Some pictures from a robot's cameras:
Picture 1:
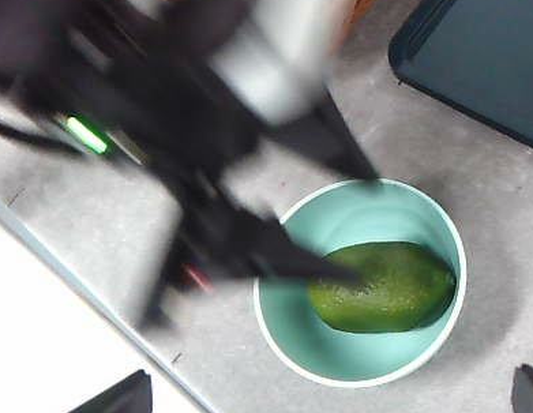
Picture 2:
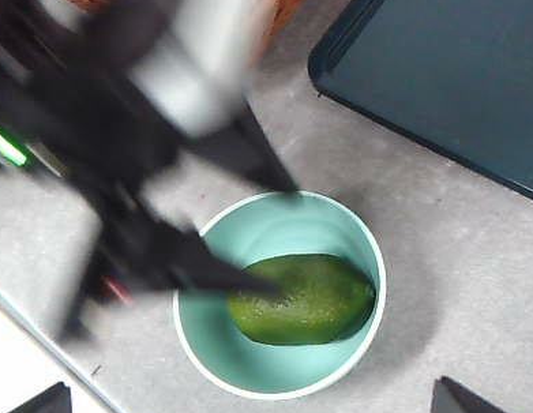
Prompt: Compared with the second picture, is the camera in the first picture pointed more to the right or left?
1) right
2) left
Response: 2)

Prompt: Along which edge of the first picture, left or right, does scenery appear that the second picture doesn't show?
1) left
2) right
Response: 1)

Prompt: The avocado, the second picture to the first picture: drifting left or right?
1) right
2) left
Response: 1)

